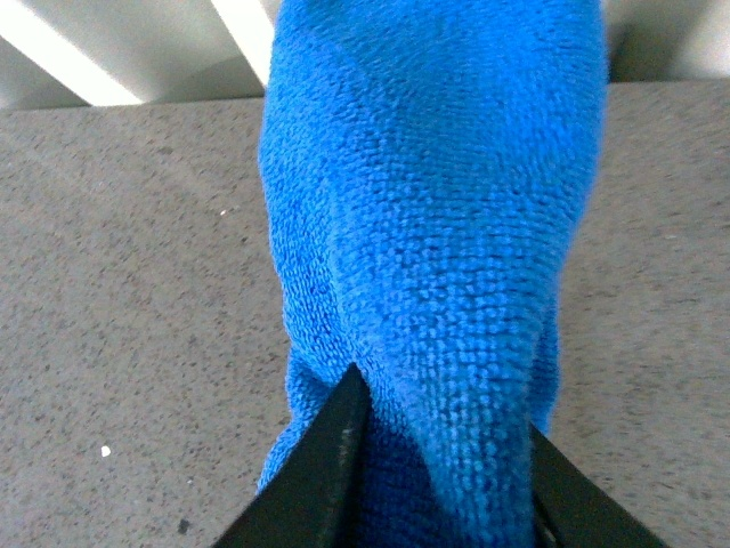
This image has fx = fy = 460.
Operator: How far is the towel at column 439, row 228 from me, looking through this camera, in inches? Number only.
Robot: 2.8
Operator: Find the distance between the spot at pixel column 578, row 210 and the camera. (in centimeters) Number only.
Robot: 8.1
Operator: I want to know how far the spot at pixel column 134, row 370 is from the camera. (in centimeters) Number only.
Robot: 28.7
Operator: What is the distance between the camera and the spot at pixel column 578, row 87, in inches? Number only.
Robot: 3.7
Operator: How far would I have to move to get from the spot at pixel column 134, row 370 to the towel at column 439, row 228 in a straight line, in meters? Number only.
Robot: 0.275
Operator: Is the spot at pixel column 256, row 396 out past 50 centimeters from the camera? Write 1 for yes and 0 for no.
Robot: 0
